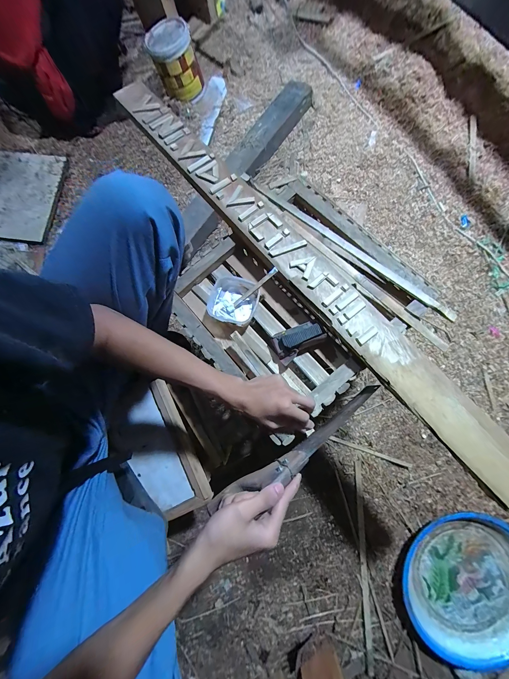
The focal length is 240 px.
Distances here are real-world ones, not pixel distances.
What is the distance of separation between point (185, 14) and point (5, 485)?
5.718 feet

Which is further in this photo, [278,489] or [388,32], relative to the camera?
[388,32]

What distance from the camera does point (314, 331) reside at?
44.9 cm

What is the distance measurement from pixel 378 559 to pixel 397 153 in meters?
1.459

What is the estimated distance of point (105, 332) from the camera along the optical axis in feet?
0.978

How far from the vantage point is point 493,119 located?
87.7 cm

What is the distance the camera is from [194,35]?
112.6 centimetres

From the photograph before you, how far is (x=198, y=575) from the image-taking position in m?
0.268

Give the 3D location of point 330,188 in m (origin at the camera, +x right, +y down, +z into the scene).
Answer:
(0.314, -0.622, 0.990)

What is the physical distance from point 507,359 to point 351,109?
119.1cm

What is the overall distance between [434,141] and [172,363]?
51.31 inches

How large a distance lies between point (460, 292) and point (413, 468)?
0.640 meters

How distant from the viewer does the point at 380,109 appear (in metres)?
1.017

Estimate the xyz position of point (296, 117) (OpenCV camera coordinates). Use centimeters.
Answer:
(18.3, -96.0, 103.9)

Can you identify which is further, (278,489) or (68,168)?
(68,168)

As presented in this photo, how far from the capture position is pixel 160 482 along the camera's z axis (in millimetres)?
607

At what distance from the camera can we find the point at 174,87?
1.054 m

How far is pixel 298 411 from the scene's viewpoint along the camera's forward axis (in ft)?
1.288

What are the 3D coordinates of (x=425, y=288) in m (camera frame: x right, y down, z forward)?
(0.332, -0.099, 0.466)

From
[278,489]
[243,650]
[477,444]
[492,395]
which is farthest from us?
[492,395]

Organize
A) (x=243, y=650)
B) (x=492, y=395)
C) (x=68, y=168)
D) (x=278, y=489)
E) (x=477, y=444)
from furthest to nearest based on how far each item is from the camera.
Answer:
(x=68, y=168) > (x=492, y=395) > (x=243, y=650) > (x=477, y=444) > (x=278, y=489)

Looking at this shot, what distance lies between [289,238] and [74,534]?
624 millimetres

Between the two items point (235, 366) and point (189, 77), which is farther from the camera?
point (189, 77)
